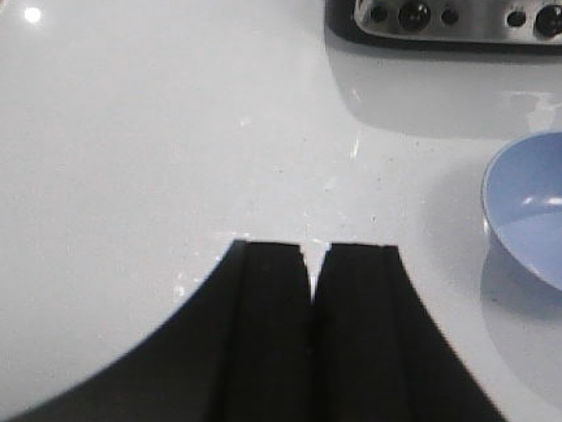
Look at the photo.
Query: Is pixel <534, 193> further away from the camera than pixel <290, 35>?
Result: no
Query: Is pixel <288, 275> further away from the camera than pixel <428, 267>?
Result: no
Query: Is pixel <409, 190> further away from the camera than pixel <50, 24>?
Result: no
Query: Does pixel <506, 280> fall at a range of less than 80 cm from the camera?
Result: yes
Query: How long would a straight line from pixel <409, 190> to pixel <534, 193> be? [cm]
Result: 8.8
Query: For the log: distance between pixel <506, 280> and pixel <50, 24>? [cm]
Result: 46.8
